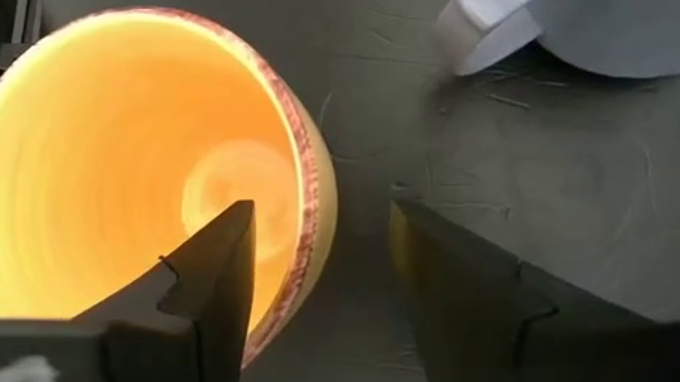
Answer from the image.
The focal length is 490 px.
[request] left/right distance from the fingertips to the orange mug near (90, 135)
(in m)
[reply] Left by 0.063 meters
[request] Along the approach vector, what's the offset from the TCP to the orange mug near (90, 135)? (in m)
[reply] 0.033 meters
